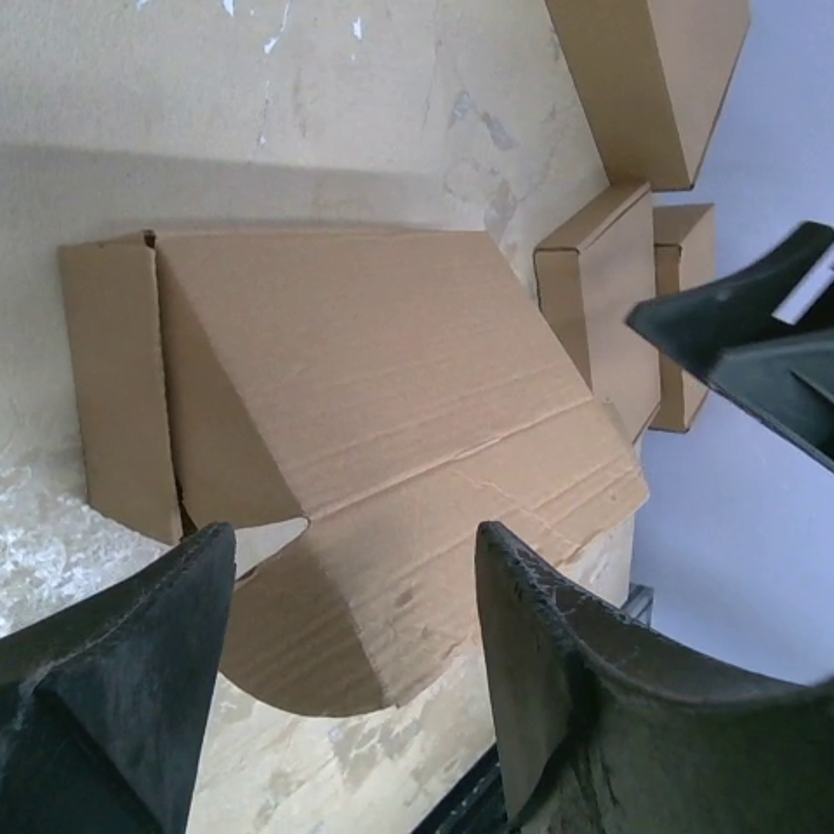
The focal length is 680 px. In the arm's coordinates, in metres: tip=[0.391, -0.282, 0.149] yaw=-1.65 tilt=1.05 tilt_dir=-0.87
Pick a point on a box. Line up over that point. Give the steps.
Box: pixel (367, 383)
Where the gripper would land: (65, 453)
Error right in the picture ≈ 0.055 m
Error up in the picture ≈ 0.025 m
Picture right, in the arm's axes = (cos(yaw), sin(yaw)) = (cos(-1.65), sin(-1.65)) = (-0.079, -0.997)
Picture up, in the arm's axes = (-sin(yaw), cos(yaw)) = (0.997, -0.079)
Move = error right × picture right + error up × picture up = 0.055 × (-0.079, -0.997) + 0.025 × (0.997, -0.079) = (0.021, -0.057) m
New position = tip + move = (0.391, -0.282) + (0.021, -0.057) = (0.412, -0.339) m
Distance to move = √(0.021² + (-0.057)²) = 0.061 m
Lined up to begin with (within 0.02 m)? 0.061 ≥ 0.02, so no
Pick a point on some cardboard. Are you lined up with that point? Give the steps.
Cardboard: pixel (595, 268)
Where the gripper would land: (65, 453)
Error right in the picture ≈ 0.347 m
Error up in the picture ≈ 0.076 m
Picture right, in the arm's axes = (cos(yaw), sin(yaw)) = (cos(-1.65), sin(-1.65)) = (-0.079, -0.997)
Picture up, in the arm's axes = (-sin(yaw), cos(yaw)) = (0.997, -0.079)
Move = error right × picture right + error up × picture up = 0.347 × (-0.079, -0.997) + 0.076 × (0.997, -0.079) = (0.048, -0.352) m
New position = tip + move = (0.391, -0.282) + (0.048, -0.352) = (0.439, -0.634) m
Distance to move = √(0.048² + (-0.352)²) = 0.355 m
Lined up (within 0.02 m)? 0.355 ≥ 0.02, so no
